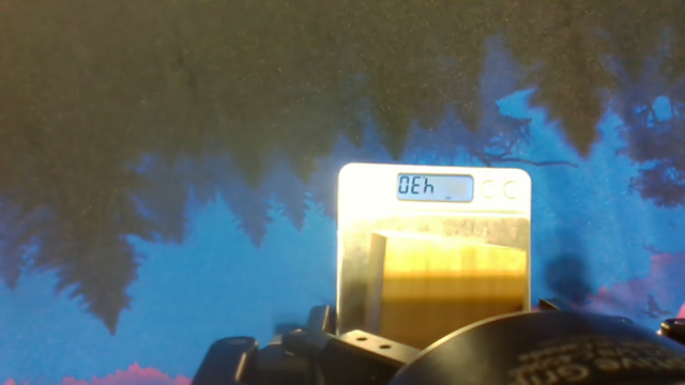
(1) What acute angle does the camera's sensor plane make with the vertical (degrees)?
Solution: 86 deg
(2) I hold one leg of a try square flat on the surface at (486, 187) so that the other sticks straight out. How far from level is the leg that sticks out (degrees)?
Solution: 87 deg
